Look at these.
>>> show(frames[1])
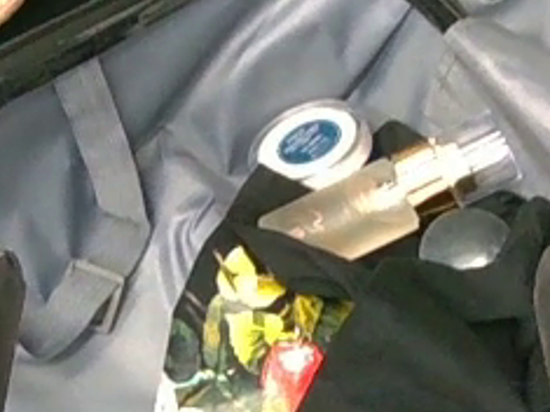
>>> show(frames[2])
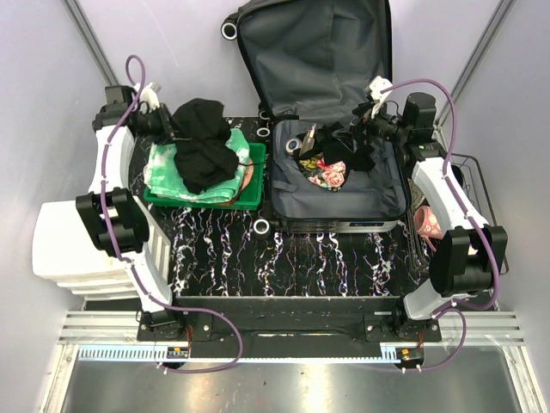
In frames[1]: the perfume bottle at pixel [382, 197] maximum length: 4 inches.
